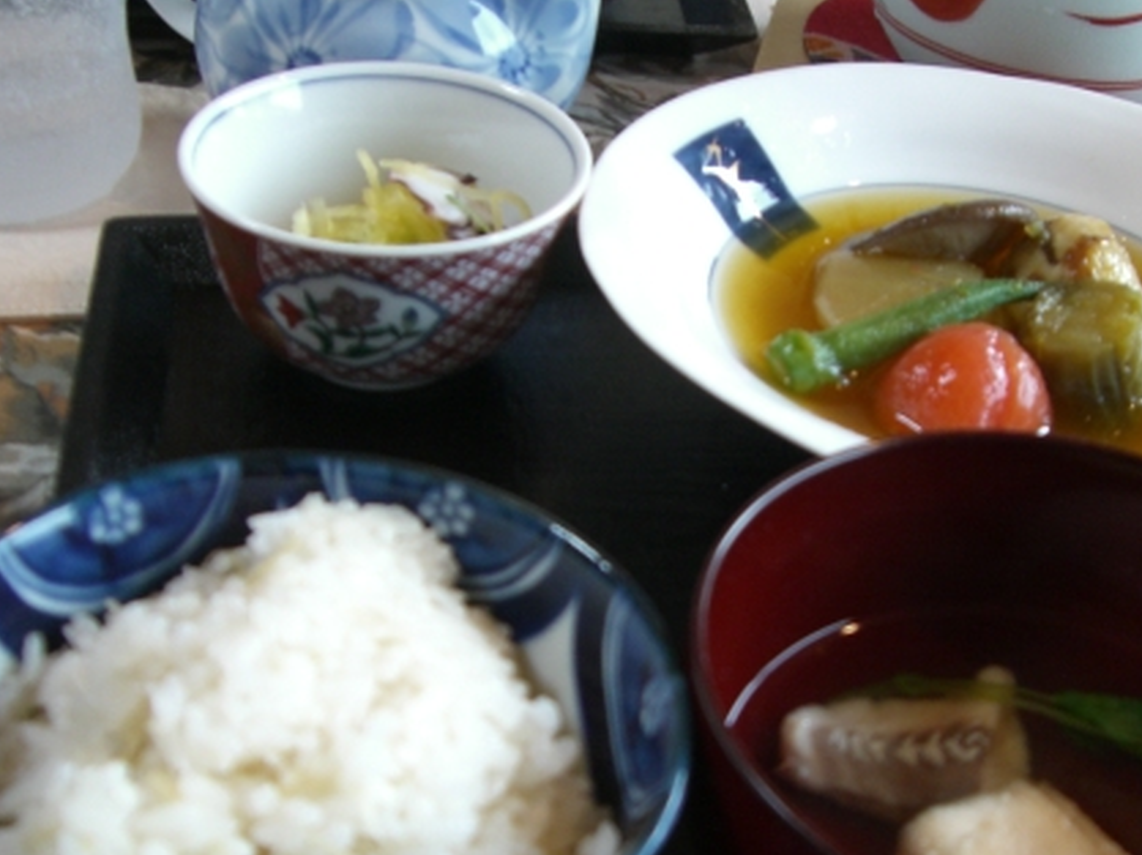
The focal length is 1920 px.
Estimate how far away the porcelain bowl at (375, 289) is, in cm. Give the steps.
Edges: (177, 163), (592, 163)
Physical size ~ 10.1 cm
Size in pixels = 592 - 177 = 415 px
Depth = focal length * physical size / size in pixels = 1920 * 10.1 / 415 = 46.7 cm
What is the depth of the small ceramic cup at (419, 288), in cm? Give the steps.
Edges: (177, 163), (592, 163)
Physical size ~ 10.1 cm
Size in pixels = 592 - 177 = 415 px
Depth = focal length * physical size / size in pixels = 1920 * 10.1 / 415 = 46.7 cm
